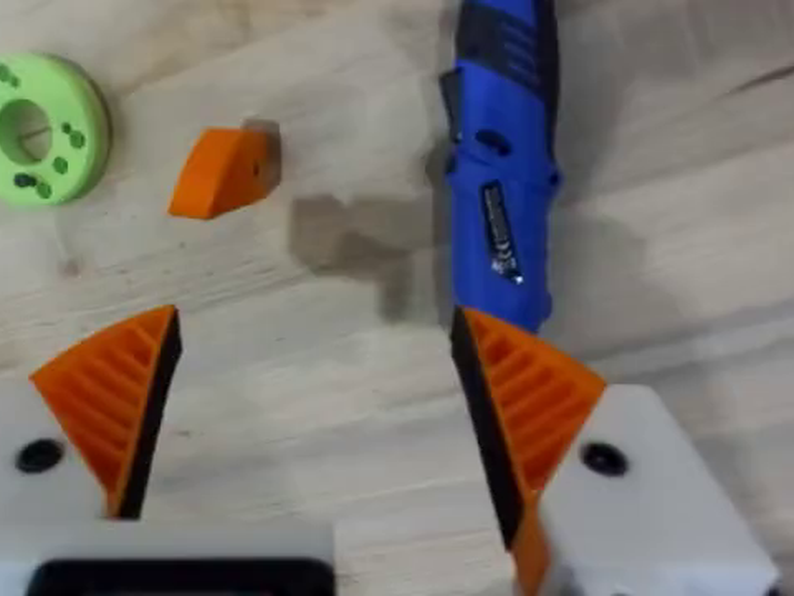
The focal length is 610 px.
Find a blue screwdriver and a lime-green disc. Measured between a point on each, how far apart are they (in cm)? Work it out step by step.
Blue screwdriver: at (500, 158), depth ≈ 28.5 cm
Lime-green disc: at (33, 129), depth ≈ 37.4 cm
Gap across the image ≈ 26.3 cm
Depth gap = 37.4 - 28.5 = 8.9 cm
Total distance = √(gap across the image² + depth gap²) = √(26.3² + 8.9²) = 27.8 cm
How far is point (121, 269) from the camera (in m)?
0.38
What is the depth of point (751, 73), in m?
0.29
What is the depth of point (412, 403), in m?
0.37
